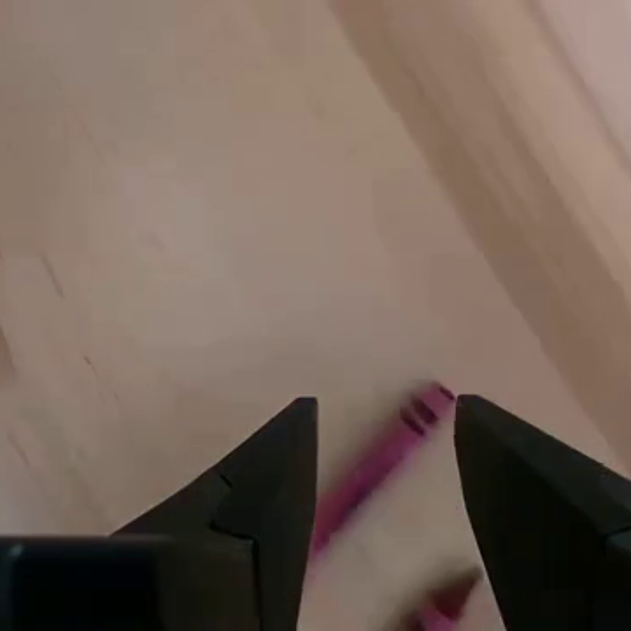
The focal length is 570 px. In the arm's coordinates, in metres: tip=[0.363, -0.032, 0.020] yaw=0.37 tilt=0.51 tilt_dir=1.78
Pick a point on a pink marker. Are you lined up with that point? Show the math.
Pink marker: at (426, 409)
Spot straight below the gripper: (373, 411)
Error right in the picture ≈ 0.014 m
Error up in the picture ≈ 0.000 m
Picture right, in the arm's axes = (cos(yaw), sin(yaw)) = (cos(0.37), sin(0.37)) = (0.932, 0.362)
Picture up, in the arm's axes = (-sin(yaw), cos(yaw)) = (-0.362, 0.932)
Move = error right · picture right + error up · picture up = 0.014 · (0.932, 0.362) + 0.000 · (-0.362, 0.932) = (0.013, 0.005) m
New position = tip + move = (0.363, -0.032) + (0.013, 0.005) = (0.376, -0.027) m
Length of the move = √(0.013² + 0.005²) = 0.014 m
Lined up (within 0.02 m)? 0.014 < 0.02, so yes
